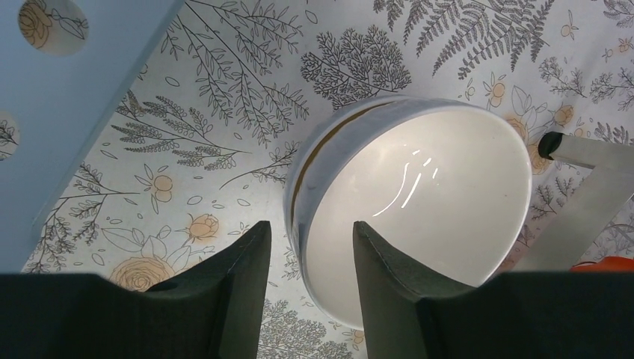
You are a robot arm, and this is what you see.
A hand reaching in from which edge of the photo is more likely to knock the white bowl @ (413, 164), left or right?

right

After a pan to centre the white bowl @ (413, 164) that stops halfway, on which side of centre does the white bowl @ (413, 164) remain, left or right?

right

